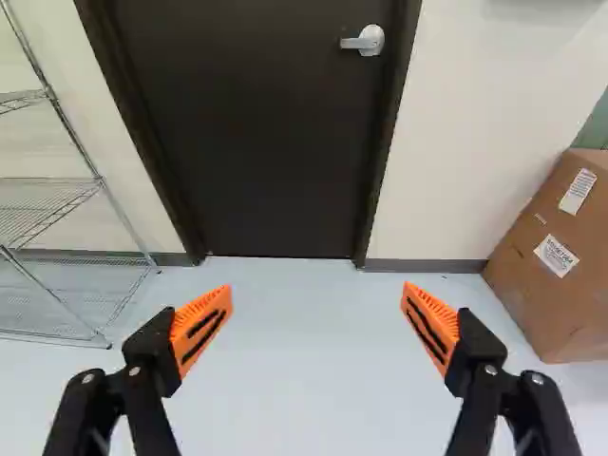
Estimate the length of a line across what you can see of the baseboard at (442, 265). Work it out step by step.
True size ≈ 69.4 cm
Opposite edges: (364, 265), (485, 266)
Size in the image = sqrt((485 - 364)^2 + (266 - 265)^2) = 121 px
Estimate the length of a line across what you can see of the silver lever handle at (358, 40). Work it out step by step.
True size ≈ 13.9 cm
Opposite edges: (340, 40), (384, 40)
Size in the image = 384 - 340 = 44 px
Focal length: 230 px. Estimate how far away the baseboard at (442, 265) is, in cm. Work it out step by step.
Distance = focal length * true size / size in the image = 230 * 69.4 / 121 = 131.9 cm
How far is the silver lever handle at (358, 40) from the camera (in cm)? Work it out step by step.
Distance = focal length * true size / size in the image = 230 * 13.9 / 44 = 72.7 cm
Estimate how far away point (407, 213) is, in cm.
115.7
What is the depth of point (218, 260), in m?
1.435
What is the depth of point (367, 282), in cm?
130.7
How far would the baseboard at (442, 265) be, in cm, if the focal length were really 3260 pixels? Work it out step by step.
Distance = focal length * true size / size in the image = 3260 * 69.4 / 121 = 1869.8 cm
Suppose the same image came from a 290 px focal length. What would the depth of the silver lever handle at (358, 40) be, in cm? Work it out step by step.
Distance = focal length * true size / size in the image = 290 * 13.9 / 44 = 91.6 cm
